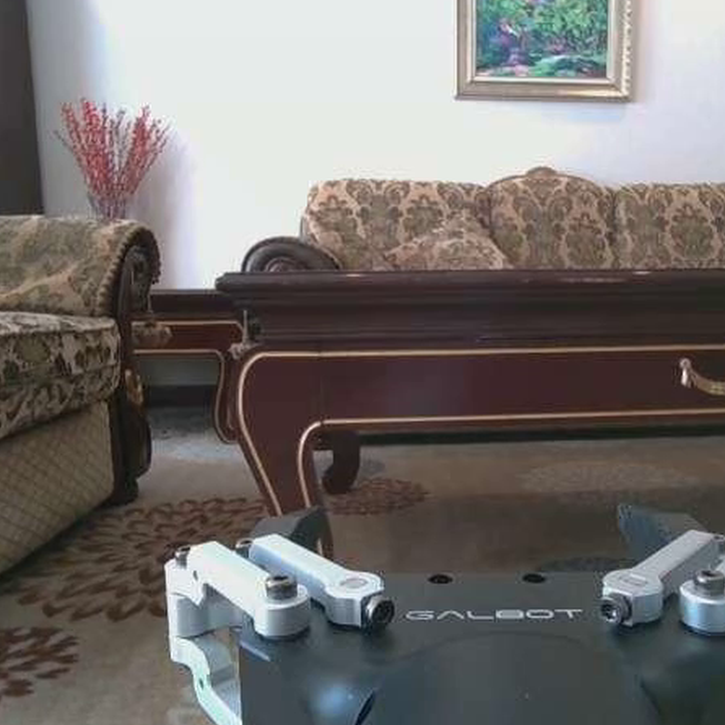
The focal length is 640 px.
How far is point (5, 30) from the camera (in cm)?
248.7
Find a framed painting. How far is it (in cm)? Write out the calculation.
Location: (543, 36)
Edges: (459, 36), (631, 36)
Span in pixels = 631 - 459 = 172 px
Real span ≈ 77.4 cm
Depth = focal length * real span / span in pixels = 640 * 77.4 / 172 = 288.0 cm
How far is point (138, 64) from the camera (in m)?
2.71
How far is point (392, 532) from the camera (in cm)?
131.0
